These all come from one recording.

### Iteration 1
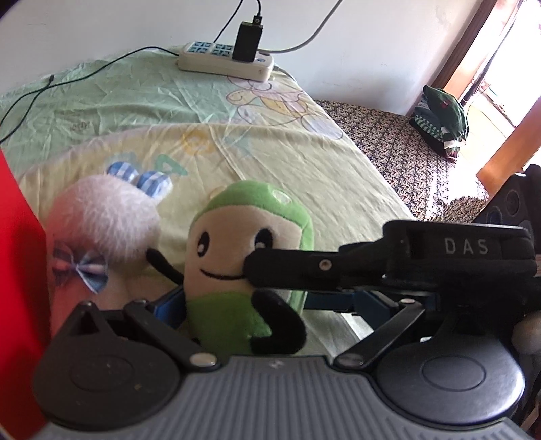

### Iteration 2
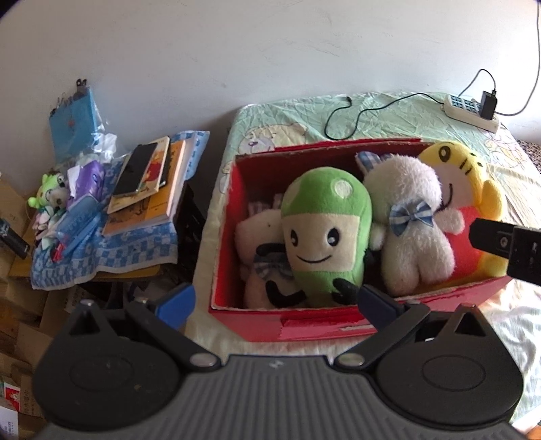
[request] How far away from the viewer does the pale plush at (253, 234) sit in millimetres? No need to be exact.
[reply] 241 millimetres.
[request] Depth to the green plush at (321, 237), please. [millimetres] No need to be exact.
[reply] 184 millimetres.
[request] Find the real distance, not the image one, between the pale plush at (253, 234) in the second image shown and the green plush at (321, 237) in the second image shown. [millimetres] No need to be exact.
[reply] 79 millimetres.
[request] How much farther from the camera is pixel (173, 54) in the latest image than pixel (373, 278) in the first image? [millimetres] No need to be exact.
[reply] 406 millimetres.
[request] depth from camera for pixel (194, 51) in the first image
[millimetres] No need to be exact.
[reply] 333 millimetres.
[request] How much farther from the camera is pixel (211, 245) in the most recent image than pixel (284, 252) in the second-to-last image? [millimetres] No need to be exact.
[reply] 274 millimetres.
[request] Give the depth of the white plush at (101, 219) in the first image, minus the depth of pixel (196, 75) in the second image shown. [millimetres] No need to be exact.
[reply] -446 millimetres.
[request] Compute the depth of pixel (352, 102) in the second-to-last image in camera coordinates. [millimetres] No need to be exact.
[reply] 815 millimetres.
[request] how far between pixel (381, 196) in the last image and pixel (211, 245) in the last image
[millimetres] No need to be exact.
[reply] 274 millimetres.
